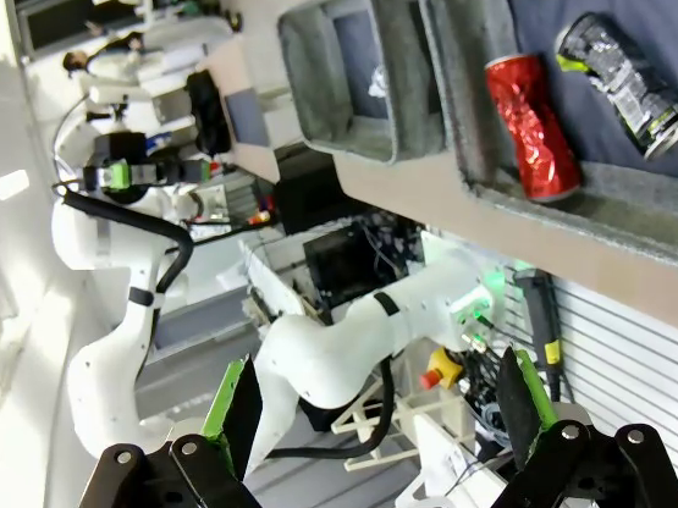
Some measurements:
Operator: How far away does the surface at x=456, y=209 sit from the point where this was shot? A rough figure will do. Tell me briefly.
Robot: 0.6 m or so.
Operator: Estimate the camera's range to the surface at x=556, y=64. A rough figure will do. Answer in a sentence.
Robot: I'd say 0.3 m.
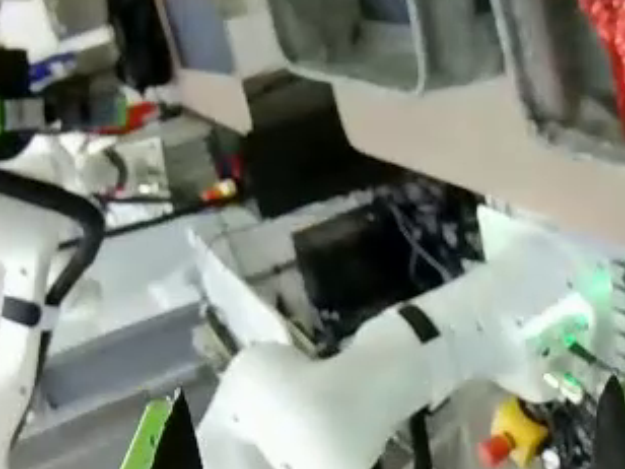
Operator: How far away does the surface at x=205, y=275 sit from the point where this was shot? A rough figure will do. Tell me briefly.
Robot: 2.7 m or so.
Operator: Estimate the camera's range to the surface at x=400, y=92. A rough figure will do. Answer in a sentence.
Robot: I'd say 0.5 m.
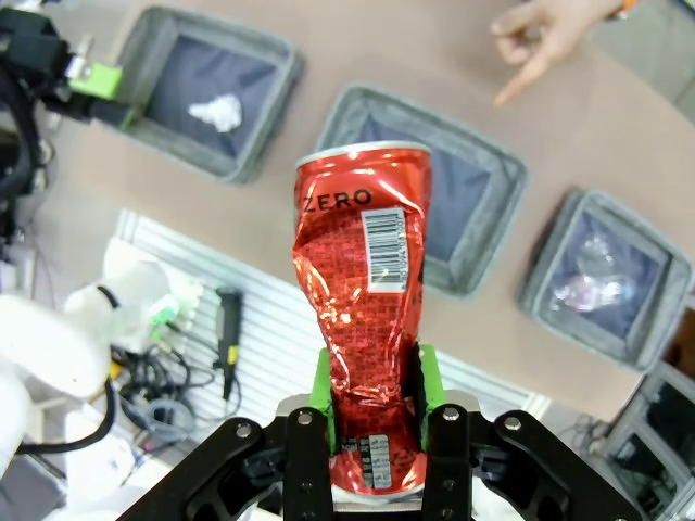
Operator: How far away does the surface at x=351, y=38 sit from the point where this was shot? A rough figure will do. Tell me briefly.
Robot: 0.5 m or so.
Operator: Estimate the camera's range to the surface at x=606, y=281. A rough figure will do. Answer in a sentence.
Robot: I'd say 0.5 m.
